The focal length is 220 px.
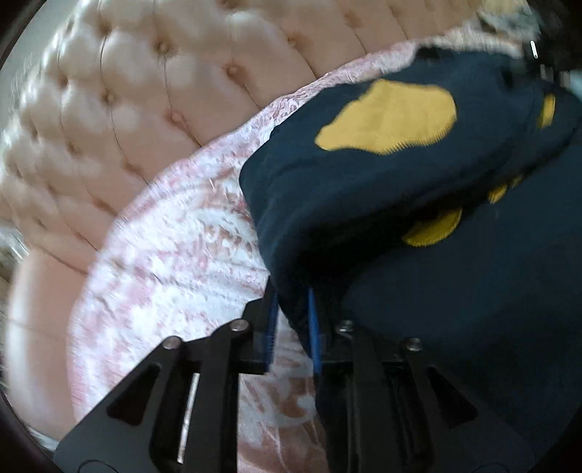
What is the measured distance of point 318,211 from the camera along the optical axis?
0.11 m

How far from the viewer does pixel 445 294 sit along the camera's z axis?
0.09m

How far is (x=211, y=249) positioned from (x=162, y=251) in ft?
0.25

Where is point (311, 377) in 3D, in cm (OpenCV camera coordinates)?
(1.0, 8.3, 10.6)

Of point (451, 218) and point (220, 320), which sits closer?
point (451, 218)

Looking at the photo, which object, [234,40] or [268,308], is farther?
[234,40]

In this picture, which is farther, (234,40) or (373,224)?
(234,40)

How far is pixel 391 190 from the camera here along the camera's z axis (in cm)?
9.6

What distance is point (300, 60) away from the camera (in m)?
0.34

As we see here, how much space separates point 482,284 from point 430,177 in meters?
0.06

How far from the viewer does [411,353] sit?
62 millimetres

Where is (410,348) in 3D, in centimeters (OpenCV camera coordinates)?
(4.2, 4.2, 6.4)

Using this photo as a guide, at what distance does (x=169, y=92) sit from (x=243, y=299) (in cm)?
39.3

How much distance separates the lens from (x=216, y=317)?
0.14 m

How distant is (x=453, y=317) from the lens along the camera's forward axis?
7.8 cm

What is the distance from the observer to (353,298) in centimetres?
10.9

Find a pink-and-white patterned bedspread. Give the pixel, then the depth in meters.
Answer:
[174, 247], 0.201 meters

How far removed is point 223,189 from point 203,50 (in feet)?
0.96
